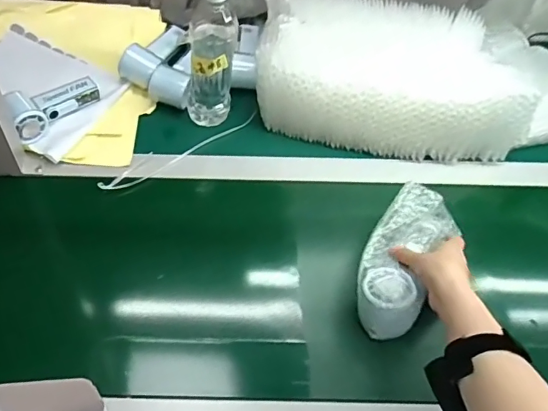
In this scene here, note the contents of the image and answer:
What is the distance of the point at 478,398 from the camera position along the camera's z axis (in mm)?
420

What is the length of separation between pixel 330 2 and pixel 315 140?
0.22 m

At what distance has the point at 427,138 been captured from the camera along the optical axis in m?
0.74

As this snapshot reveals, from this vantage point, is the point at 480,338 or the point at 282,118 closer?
the point at 480,338

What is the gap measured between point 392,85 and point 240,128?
10.09 inches

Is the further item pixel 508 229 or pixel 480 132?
pixel 508 229

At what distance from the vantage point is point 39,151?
2.117ft

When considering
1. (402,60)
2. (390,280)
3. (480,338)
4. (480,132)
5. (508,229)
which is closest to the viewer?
(480,338)

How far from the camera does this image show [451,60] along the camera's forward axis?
0.77 metres

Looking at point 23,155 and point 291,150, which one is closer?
point 23,155

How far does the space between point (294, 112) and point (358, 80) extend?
0.18 m

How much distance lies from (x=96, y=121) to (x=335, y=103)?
34.9cm

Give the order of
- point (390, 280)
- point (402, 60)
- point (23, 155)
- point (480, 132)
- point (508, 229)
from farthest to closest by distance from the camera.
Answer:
point (508, 229) > point (402, 60) > point (480, 132) > point (23, 155) > point (390, 280)

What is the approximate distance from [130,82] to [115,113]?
6.8 cm

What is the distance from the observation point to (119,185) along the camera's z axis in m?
0.66

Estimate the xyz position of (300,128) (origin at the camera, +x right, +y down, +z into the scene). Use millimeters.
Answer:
(35, -115, 738)

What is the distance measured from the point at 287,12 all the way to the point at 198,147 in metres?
0.24

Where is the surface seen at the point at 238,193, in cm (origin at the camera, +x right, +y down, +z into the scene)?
(-8.0, -2.5, 101.6)

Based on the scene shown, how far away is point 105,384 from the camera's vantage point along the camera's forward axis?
1.18 meters

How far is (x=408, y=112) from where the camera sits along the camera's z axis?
0.70m

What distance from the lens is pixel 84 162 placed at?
0.67 m

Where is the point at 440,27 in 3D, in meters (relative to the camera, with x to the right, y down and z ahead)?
(0.241, -0.266, 0.777)

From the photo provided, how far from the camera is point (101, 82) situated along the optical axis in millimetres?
736
